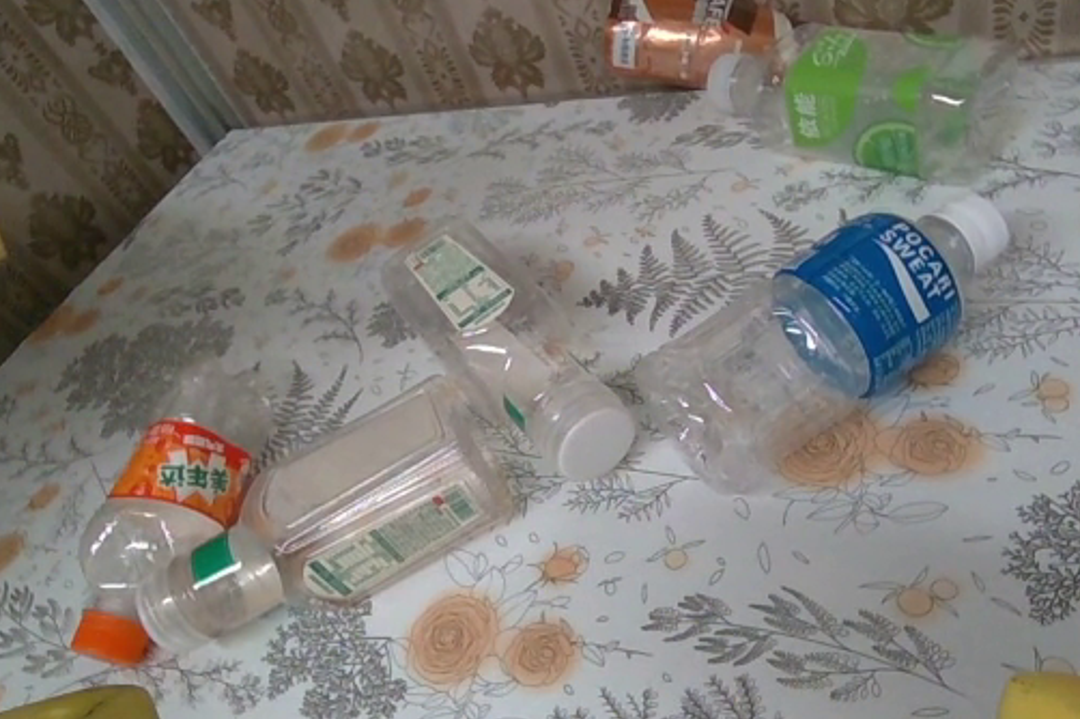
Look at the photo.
Please say whether the orange-label bottle at (186, 466) appears left or right of the long bottle at (487, 319) in the photo.
left
Does the long bottle at (487, 319) measure more than 2.6 centimetres in width?
yep
Which way in the image, up or down, should the robot move the orange-label bottle at (186, 466) to put it at the long bottle at (487, 319)?
up
